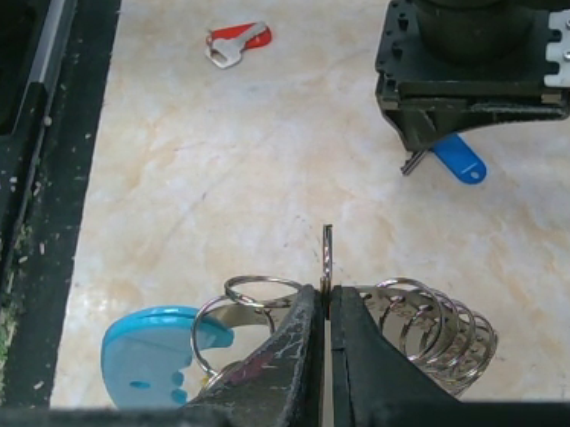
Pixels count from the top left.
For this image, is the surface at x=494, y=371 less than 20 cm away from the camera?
No
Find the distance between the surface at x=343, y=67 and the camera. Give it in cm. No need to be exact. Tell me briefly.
About 44 cm from the camera.
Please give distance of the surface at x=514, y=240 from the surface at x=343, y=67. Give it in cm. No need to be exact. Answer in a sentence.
I'd say 18 cm.
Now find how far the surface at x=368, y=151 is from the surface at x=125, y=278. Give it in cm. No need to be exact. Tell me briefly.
Looks like 17 cm.
